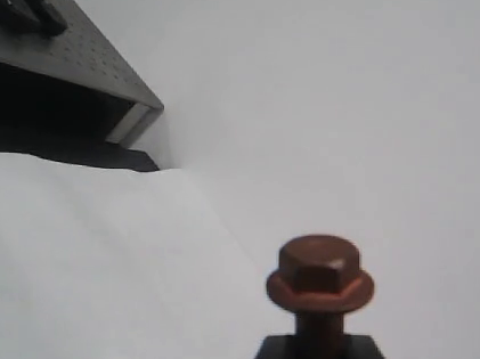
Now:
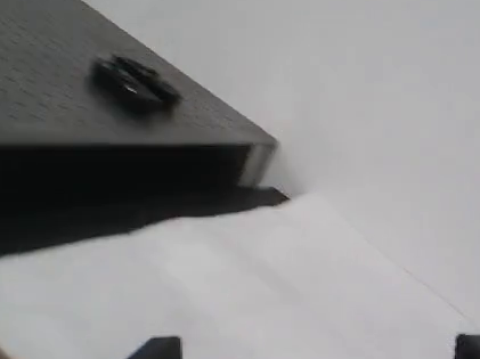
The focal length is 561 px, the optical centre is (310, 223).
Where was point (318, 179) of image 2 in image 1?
[196, 159]
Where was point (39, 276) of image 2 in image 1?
out of view
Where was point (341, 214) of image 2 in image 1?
[210, 201]
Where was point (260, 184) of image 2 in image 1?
[132, 145]
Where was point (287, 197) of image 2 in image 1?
[158, 168]
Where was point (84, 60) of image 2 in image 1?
out of view
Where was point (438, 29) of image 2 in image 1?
[351, 46]
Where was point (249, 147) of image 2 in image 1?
[131, 105]
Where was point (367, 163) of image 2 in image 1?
[250, 156]
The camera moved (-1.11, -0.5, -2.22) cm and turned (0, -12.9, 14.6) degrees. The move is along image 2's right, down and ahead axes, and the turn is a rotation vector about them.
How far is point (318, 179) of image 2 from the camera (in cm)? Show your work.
In image 1: (196, 159)
Lens distortion: small
Corrected for the turn = (196, 159) rotated by (0, 12.9, -14.6) degrees = (310, 175)
Disparity in x = 310 - 318 = -8 px, too small to triangulate
Depth ~ 84.3 cm
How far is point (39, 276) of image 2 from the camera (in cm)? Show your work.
In image 1: out of view, so can't triangulate
Depth ~ 43.2 cm
